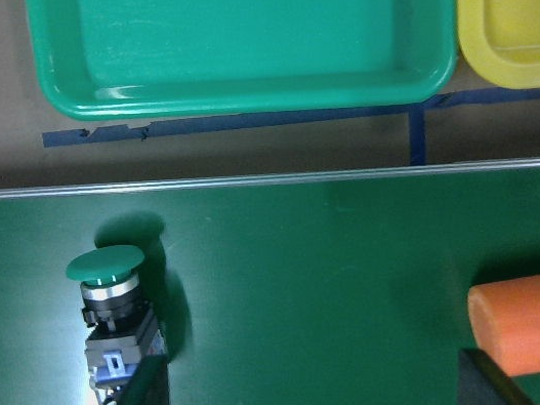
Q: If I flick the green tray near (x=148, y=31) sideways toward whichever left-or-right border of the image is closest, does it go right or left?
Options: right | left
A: left
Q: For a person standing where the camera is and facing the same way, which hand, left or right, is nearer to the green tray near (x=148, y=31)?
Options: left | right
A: left
